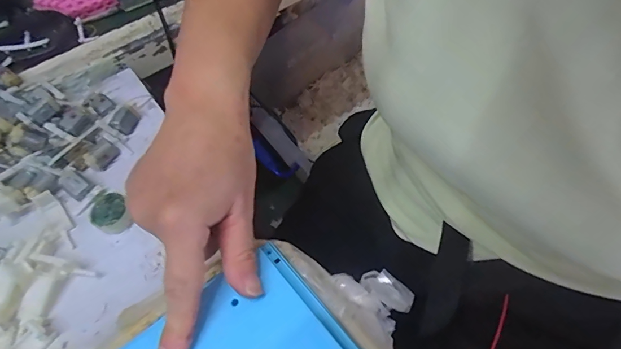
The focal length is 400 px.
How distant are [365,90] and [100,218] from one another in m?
0.852

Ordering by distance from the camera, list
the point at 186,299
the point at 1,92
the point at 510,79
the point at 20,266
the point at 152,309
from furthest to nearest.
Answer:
the point at 1,92, the point at 20,266, the point at 152,309, the point at 186,299, the point at 510,79

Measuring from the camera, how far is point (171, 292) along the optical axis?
0.732 feet

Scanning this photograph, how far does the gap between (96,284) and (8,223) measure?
0.113 meters

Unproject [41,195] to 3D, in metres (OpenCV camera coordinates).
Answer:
(-0.233, 0.018, 0.351)

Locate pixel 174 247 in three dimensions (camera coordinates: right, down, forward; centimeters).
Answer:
(-7.3, 3.9, 21.6)

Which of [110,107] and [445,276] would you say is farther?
[110,107]

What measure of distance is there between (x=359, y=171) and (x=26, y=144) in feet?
1.192

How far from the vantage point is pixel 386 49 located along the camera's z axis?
242 millimetres

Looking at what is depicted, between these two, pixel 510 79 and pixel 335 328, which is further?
pixel 335 328

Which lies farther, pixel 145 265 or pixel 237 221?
pixel 145 265

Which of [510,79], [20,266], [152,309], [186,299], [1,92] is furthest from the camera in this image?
[1,92]

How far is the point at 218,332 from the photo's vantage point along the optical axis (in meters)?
0.239

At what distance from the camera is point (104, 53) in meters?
0.457

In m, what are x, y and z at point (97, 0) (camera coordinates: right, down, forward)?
(-0.279, -0.229, 0.531)

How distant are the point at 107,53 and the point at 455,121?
0.404m

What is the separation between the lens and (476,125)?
0.211 m

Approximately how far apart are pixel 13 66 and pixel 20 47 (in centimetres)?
3.2

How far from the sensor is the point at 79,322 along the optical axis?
0.304m

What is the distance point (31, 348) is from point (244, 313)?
17.3cm

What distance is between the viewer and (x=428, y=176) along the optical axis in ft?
1.066

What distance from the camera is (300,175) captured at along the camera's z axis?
0.814 m

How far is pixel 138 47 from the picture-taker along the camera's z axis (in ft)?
1.549
